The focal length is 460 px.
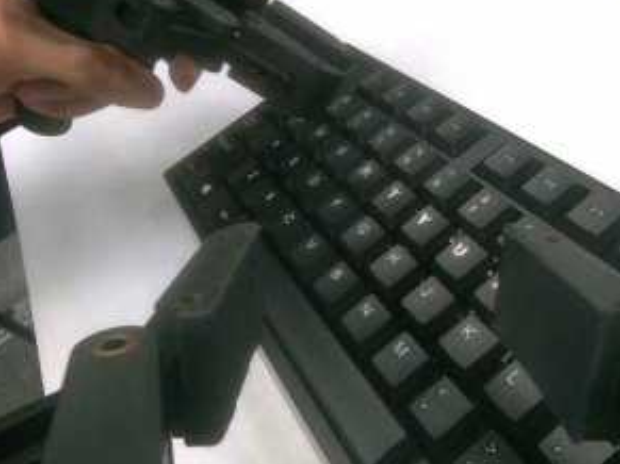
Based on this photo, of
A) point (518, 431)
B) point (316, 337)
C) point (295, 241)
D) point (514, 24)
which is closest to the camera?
point (518, 431)

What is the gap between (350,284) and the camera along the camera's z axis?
16.5 centimetres

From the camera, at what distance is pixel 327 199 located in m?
0.194

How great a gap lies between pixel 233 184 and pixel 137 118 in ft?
0.485

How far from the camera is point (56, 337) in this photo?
0.759 feet

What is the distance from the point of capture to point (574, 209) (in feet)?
0.483

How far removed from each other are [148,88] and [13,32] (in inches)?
2.04

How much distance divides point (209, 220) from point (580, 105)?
6.98 inches

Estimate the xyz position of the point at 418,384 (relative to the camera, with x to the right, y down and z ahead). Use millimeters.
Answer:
(33, 46, 138)

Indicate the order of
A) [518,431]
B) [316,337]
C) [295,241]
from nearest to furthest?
[518,431], [316,337], [295,241]

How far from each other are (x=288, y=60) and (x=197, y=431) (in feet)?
0.454

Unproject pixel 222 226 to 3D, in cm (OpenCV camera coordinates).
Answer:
(-3.9, -0.2, 21.0)

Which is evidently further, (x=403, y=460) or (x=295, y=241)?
(x=295, y=241)

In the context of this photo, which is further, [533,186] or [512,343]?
[533,186]

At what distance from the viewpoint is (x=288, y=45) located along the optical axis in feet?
0.567

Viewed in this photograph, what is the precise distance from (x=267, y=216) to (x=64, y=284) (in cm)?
12.7

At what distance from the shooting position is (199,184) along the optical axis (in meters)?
0.233

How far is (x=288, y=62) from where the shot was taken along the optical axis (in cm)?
17.4

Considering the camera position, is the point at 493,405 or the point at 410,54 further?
the point at 410,54

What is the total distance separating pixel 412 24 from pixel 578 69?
110 millimetres

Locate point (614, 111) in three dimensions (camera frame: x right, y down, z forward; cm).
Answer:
(13.4, -5.3, 19.4)

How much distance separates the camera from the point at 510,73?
23.1 centimetres

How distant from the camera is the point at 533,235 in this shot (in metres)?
0.087
